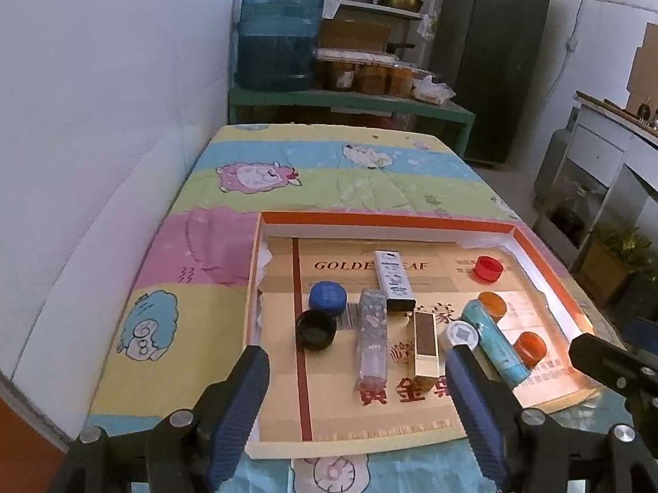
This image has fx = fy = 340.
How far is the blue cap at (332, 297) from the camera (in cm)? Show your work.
True span: about 2.9 cm
Edges: (310, 291), (346, 302)
Apparent span = sqrt((346 - 310)^2 + (302 - 291)^2) = 38 px
Depth = focal length * true span / apparent span = 340 * 2.9 / 38 = 25.9 cm
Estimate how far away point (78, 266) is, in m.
0.175
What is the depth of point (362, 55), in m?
0.926
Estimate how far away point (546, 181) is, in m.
1.561
